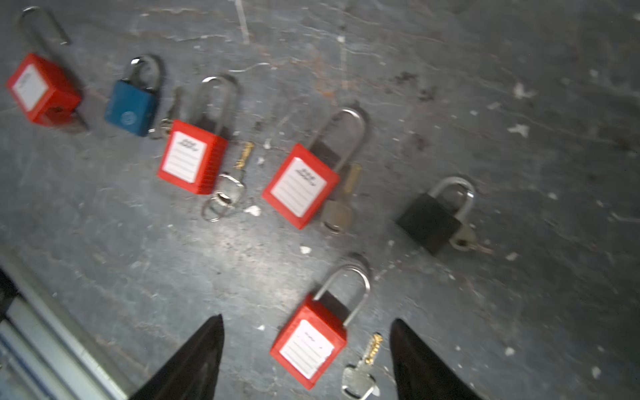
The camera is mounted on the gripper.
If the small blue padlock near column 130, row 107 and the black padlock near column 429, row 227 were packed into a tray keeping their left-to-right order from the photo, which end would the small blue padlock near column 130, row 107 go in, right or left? left
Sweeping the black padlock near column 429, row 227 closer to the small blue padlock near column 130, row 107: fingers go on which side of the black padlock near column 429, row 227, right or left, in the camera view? right
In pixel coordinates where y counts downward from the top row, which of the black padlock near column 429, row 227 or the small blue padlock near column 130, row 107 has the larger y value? the black padlock
